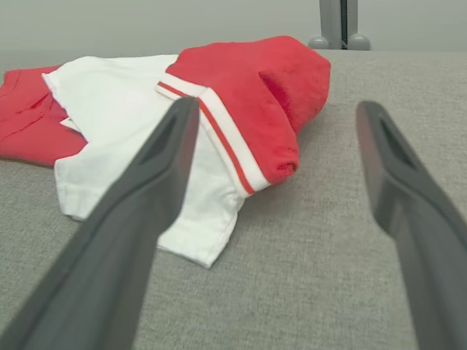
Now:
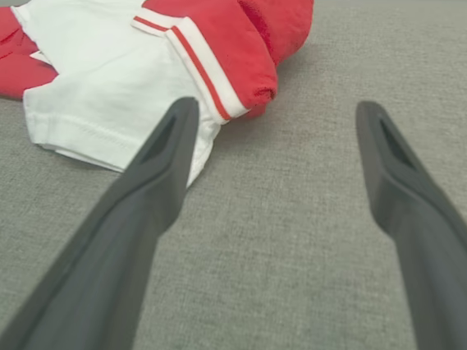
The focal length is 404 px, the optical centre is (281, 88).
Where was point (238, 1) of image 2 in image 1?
[259, 74]
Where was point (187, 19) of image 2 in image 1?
[210, 89]
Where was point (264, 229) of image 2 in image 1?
[290, 307]
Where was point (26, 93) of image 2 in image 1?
[58, 163]
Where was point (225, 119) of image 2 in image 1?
[249, 193]
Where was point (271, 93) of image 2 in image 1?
[293, 166]
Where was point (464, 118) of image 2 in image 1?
out of view
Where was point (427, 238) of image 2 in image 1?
on the gripper
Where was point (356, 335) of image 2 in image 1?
out of view
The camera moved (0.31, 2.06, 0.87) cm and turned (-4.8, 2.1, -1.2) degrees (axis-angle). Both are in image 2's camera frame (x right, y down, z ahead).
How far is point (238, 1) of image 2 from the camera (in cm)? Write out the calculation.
In image 1: (259, 74)
Lens distortion: small
With the camera's turn undone = (259, 74) rotated by (4.8, -2.1, 1.2) degrees = (245, 39)
Parallax in y = 39 − 1 = 38 px
Pixels from centre = 39 − 88 = -49 px
Depth = (focal length × move down − pixels from centre × move ahead) ÷ parallax = (404 × 2.06 − (-49) × 0.87) ÷ 38 = (832.24 − (-42.63)) ÷ 38 = 874.87 ÷ 38 = 23.0 cm
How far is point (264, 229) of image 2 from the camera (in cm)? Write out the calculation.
In image 1: (290, 307)
Lens distortion: small
With the camera's turn undone = (290, 307) rotated by (4.8, -2.1, 1.2) degrees = (271, 265)
Parallax in y = 265 − 229 = 36 px
Pixels from centre = 265 − 88 = 177 px
Depth = (focal length × move down − pixels from centre × move ahead) ÷ parallax = (404 × 2.06 − 177 × 0.87) ÷ 36 = (832.24 − 153.99) ÷ 36 = 678.25 ÷ 36 = 18.8 cm
